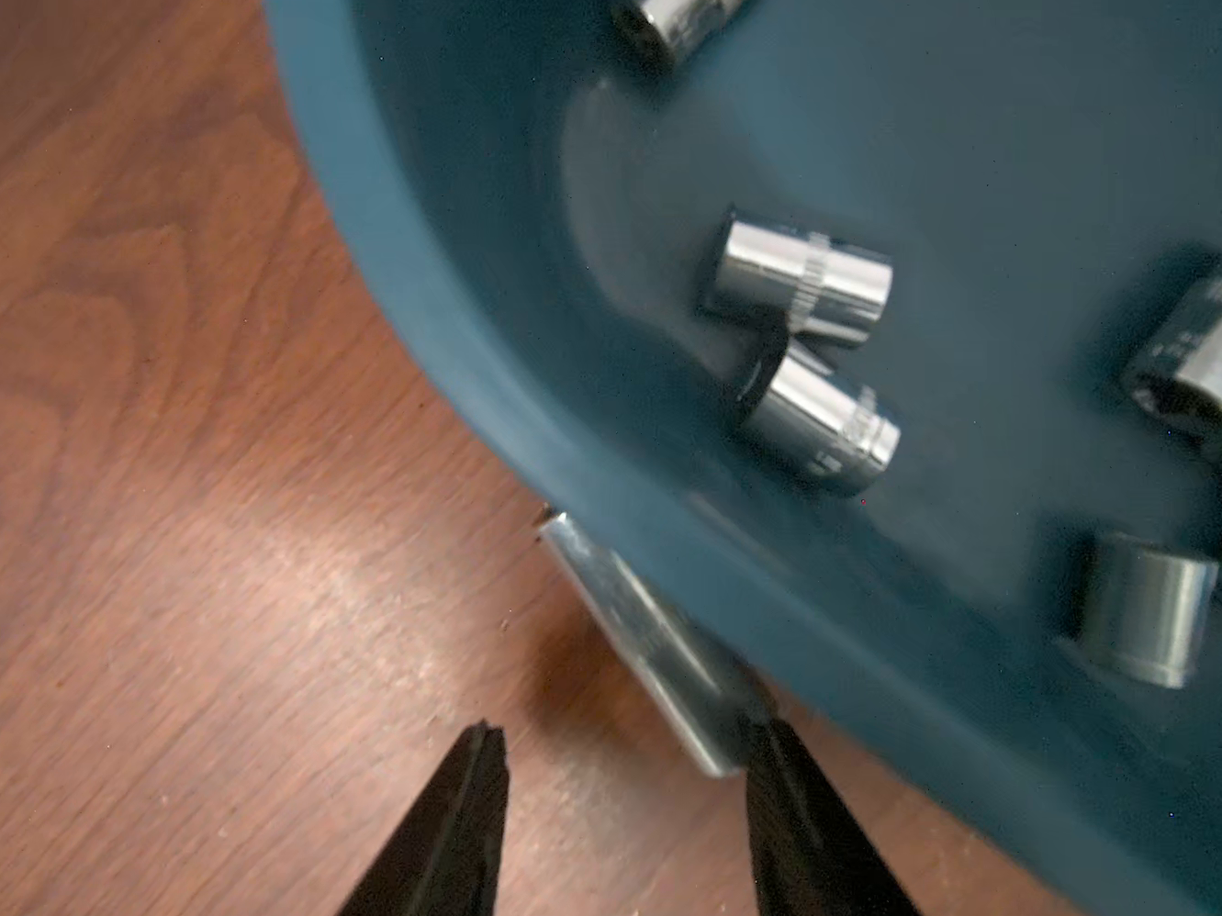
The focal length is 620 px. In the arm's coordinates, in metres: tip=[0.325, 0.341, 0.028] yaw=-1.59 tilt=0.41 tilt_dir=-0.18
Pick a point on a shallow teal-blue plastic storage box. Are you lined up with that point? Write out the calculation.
Shallow teal-blue plastic storage box: at (1037, 74)
Going straight down, the gripper lands at: (636, 713)
Gap right in the image ≈ 0.065 m
Gap up in the image ≈ 0.104 m
Image right, in the arm's axes = (cos(yaw), sin(yaw)) = (cos(-1.59), sin(-1.59)) = (-0.019, -1.000)
Image up, in the arm's axes = (-sin(yaw), cos(yaw)) = (1.000, -0.019)
Move = gap right · image right + gap up · image up = 0.065 · (-0.019, -1.000) + 0.104 · (1.000, -0.019) = (0.103, -0.067) m
New position = tip + move = (0.325, 0.341) + (0.103, -0.067) = (0.428, 0.274) m
Length of the move = √(0.103² + (-0.067)²) = 0.123 m
Lined up (within 0.02 m)? 0.123 ≥ 0.02, so no
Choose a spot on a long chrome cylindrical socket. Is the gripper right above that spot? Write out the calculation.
Long chrome cylindrical socket: at (798, 277)
Going straight down, the gripper lands at: (636, 713)
Gap right in the image ≈ 0.022 m
Gap up in the image ≈ 0.070 m
Image right, in the arm's axes = (cos(yaw), sin(yaw)) = (cos(-1.59), sin(-1.59)) = (-0.019, -1.000)
Image up, in the arm's axes = (-sin(yaw), cos(yaw)) = (1.000, -0.019)
Move = gap right · image right + gap up · image up = 0.022 · (-0.019, -1.000) + 0.070 · (1.000, -0.019) = (0.070, -0.023) m
New position = tip + move = (0.325, 0.341) + (0.070, -0.023) = (0.395, 0.318) m
Length of the move = √(0.070² + (-0.023)²) = 0.074 m
Lined up (within 0.02 m)? 0.074 ≥ 0.02, so no
